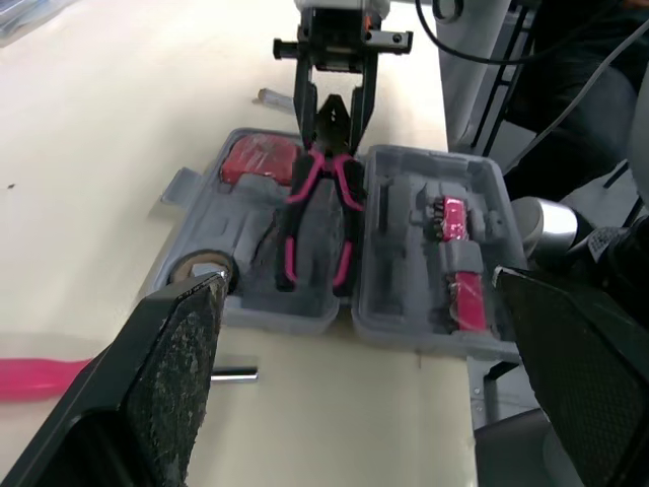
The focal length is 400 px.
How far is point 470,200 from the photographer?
32.3 centimetres

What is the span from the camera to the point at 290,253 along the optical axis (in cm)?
25.1

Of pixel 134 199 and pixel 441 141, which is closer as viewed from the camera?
pixel 134 199

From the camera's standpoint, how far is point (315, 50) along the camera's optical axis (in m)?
0.26

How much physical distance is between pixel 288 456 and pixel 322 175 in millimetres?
174

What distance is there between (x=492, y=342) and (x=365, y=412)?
0.08m

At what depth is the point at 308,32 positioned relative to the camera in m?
0.25

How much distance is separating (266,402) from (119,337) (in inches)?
6.59

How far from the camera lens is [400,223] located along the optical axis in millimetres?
299

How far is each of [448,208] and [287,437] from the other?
0.638 feet

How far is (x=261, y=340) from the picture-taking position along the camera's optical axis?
0.796 feet

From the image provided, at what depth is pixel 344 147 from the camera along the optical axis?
0.28 metres

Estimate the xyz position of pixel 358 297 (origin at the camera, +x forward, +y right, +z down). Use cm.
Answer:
(24.8, 1.9, 3.3)

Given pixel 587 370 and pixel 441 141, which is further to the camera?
pixel 441 141

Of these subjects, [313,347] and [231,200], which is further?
[231,200]

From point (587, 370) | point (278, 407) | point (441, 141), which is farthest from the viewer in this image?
point (441, 141)

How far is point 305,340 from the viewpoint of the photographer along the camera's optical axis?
0.24 metres

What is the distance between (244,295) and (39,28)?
576 millimetres

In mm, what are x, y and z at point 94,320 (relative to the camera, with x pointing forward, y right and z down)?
(247, -145, 47)

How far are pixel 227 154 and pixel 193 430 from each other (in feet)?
0.97

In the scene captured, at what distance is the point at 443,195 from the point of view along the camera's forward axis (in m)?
0.32

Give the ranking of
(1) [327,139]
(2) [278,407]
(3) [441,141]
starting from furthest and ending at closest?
1. (3) [441,141]
2. (1) [327,139]
3. (2) [278,407]

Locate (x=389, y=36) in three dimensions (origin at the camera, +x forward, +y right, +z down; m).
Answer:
(0.251, 0.039, -0.131)
